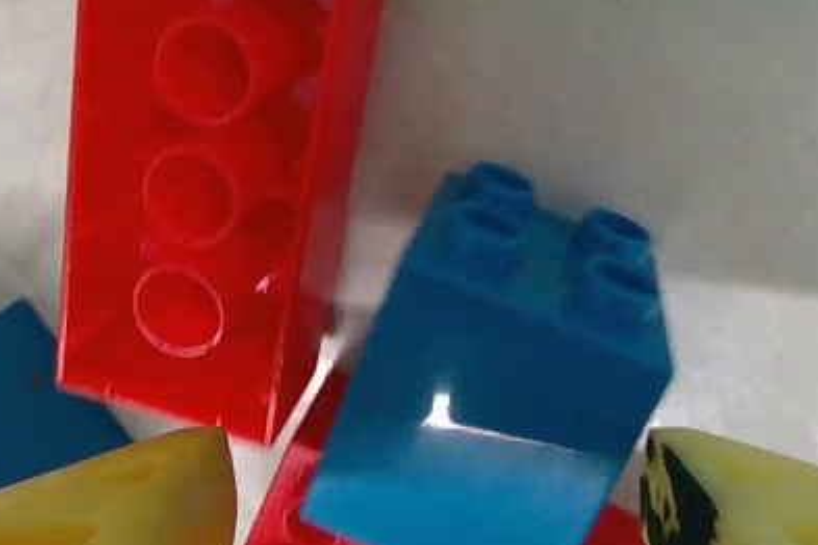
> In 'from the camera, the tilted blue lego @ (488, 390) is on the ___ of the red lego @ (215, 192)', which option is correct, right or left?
right
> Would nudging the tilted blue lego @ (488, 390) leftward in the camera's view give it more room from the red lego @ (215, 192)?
no
